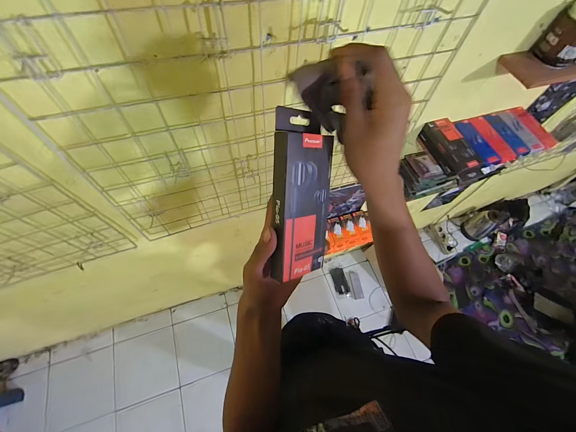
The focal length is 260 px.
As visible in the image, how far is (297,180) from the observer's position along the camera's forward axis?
0.860ft

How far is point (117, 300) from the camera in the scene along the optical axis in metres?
1.291

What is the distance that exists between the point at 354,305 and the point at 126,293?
1.218 m

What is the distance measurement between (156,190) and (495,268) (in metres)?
1.966

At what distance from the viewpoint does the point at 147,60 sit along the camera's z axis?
35.5 cm

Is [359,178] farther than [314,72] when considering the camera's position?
Yes

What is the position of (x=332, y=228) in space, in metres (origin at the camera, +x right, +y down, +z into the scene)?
(0.174, 0.049, 1.017)

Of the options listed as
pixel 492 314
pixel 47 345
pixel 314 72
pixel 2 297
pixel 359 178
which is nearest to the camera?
pixel 314 72

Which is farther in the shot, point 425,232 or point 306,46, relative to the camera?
point 425,232

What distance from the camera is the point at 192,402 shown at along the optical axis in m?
1.262

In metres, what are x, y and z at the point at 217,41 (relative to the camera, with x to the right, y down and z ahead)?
(-0.096, -0.235, 0.347)

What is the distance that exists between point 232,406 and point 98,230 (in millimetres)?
520

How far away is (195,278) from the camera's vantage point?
54.78 inches

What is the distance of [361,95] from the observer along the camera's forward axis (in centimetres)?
24.4

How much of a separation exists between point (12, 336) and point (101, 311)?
378 mm

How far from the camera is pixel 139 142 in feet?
1.494

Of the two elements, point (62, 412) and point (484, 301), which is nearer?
point (62, 412)

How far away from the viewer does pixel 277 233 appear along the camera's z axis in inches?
10.66

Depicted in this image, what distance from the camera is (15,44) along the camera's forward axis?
11.42 inches

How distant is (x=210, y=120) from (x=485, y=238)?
1951 mm

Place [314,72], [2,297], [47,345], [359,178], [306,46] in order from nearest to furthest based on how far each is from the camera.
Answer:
1. [314,72]
2. [359,178]
3. [306,46]
4. [2,297]
5. [47,345]

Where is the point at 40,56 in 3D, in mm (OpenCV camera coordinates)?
(-293, -188, 305)

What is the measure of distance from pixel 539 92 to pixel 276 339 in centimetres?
101.4
